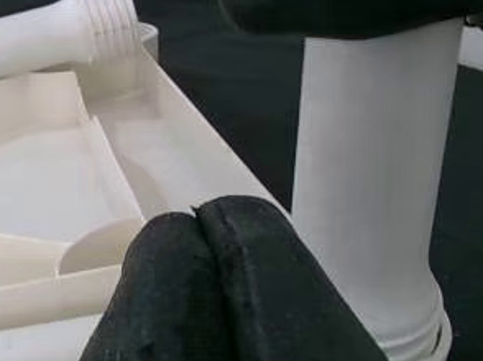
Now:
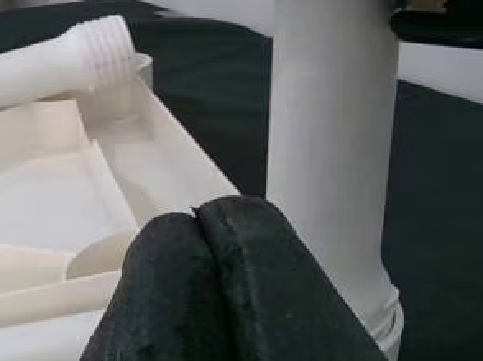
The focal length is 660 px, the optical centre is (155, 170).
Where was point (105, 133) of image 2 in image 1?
[107, 109]
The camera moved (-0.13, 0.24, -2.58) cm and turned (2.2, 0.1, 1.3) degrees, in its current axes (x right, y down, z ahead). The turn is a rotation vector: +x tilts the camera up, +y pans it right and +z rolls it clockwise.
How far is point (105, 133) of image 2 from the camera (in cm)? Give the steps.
In image 1: (107, 109)
Lens distortion: small
Without the rotation = (107, 109) rotated by (-2.2, -0.1, -1.3) degrees = (105, 136)
Shift in y = 136 - 133 = 3 px, too small to triangulate
Estimated depth ≈ 40.3 cm
